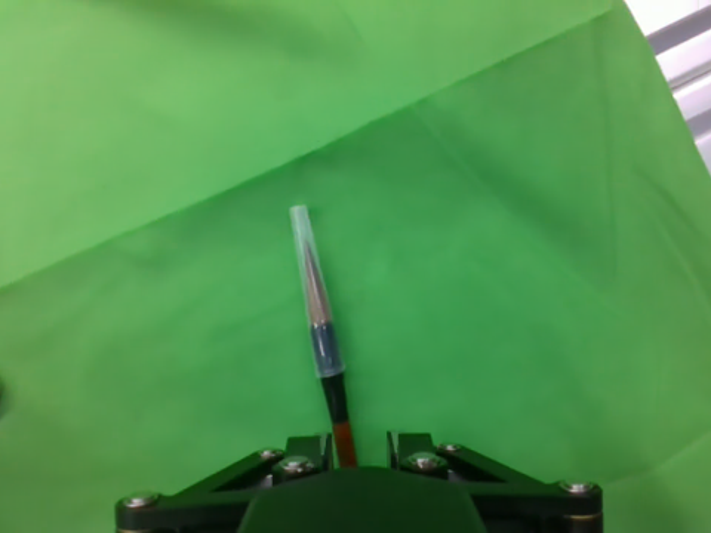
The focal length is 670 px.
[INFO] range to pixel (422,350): 27.7 centimeters
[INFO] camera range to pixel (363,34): 27.5 centimeters
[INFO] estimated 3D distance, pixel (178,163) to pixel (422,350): 12.6 centimeters
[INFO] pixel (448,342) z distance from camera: 27.8 centimeters
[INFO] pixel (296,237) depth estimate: 27.4 centimeters
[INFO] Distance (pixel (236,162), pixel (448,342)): 11.5 centimeters
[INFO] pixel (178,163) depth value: 27.4 centimeters
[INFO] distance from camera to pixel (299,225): 27.3 centimeters
